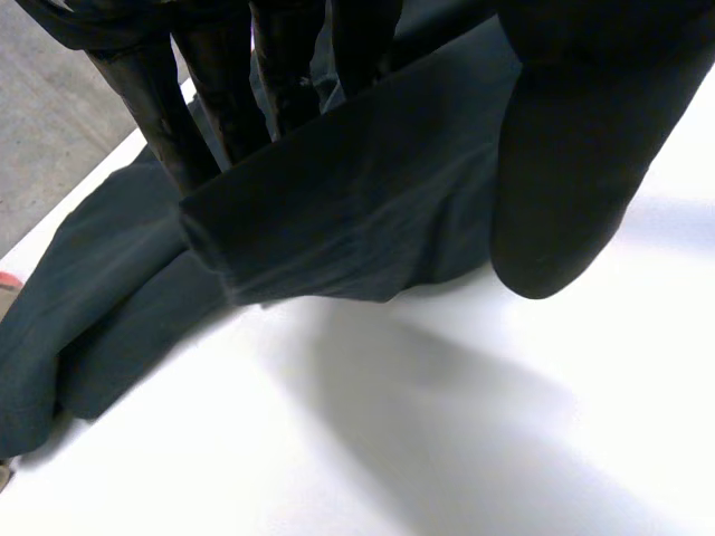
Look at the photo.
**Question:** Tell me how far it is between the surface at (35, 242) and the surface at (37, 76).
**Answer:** approx. 23.1 cm

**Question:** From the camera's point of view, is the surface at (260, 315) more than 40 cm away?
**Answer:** nope

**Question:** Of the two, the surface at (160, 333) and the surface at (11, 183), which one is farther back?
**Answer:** the surface at (11, 183)

